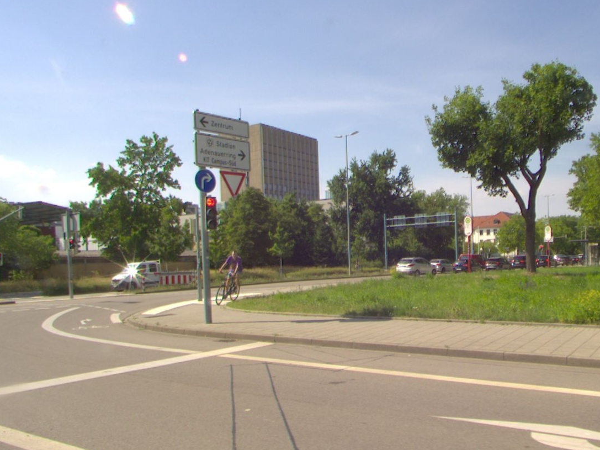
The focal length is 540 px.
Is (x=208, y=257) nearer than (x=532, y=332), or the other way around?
(x=532, y=332)

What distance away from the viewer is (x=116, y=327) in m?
15.5

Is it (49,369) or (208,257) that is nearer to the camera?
(49,369)

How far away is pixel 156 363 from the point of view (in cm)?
933

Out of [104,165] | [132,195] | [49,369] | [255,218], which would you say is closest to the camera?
[49,369]

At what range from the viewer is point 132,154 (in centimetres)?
6251

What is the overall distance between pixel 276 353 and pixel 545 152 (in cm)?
2239

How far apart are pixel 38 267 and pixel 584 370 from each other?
205ft

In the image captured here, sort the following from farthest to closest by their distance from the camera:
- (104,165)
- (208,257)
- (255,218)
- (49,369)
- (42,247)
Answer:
(208,257)
(255,218)
(104,165)
(42,247)
(49,369)

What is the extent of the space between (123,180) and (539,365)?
55163 millimetres

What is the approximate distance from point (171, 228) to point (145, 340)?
158ft

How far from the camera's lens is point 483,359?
333 inches

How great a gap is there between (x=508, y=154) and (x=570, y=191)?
42991 mm

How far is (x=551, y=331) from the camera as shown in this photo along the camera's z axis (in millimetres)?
9942

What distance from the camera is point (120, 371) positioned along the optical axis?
8.63 m

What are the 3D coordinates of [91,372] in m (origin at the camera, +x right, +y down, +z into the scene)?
(-3.15, 2.18, 8.69)

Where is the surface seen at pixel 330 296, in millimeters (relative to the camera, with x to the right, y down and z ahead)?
(1106, 2411, 18799)

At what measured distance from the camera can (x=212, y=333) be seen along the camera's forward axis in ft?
41.9

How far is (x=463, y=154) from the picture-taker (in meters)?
27.0

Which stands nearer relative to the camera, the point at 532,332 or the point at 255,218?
the point at 532,332

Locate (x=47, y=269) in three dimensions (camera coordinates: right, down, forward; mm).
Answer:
(-26649, 4783, 62313)

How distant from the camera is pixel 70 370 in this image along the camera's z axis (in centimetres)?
890

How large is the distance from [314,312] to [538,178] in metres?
17.1
